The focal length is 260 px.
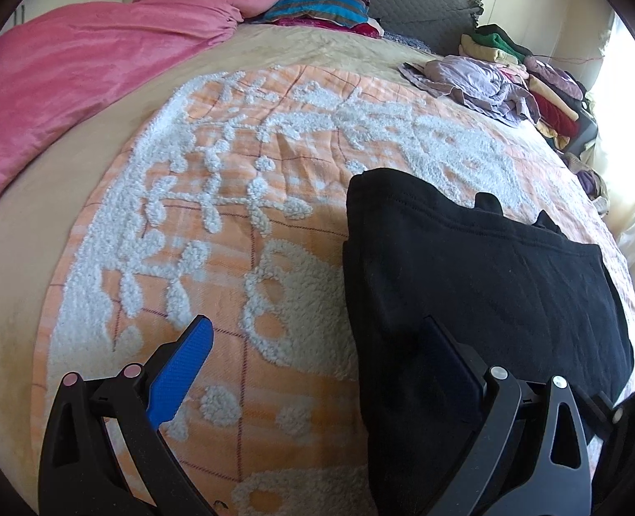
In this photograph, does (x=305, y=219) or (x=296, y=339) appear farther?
(x=305, y=219)

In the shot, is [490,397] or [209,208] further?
[209,208]

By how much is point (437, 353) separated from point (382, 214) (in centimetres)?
7.1

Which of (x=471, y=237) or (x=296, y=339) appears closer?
(x=296, y=339)

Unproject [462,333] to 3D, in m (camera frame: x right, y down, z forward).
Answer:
(0.074, 0.039, 0.111)

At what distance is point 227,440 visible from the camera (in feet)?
0.302

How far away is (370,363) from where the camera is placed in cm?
10.4

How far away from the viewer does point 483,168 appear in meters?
0.270

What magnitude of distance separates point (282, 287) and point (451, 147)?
11.32 inches

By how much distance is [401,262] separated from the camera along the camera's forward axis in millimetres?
118

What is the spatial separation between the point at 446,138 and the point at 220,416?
1.252 ft

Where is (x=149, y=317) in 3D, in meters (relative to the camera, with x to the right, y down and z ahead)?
(-0.093, 0.034, 0.116)

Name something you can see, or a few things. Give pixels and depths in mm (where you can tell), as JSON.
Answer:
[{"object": "pink duvet", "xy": [87, 80]}, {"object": "black garment", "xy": [480, 295], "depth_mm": 125}, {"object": "crumpled lilac garment", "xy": [472, 80], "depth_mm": 466}]

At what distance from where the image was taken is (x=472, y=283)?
0.418ft

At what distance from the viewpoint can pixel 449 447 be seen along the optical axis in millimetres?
80

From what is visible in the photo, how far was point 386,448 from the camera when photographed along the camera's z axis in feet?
0.271

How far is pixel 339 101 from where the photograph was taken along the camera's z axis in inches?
11.68

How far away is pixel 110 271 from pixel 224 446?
124mm
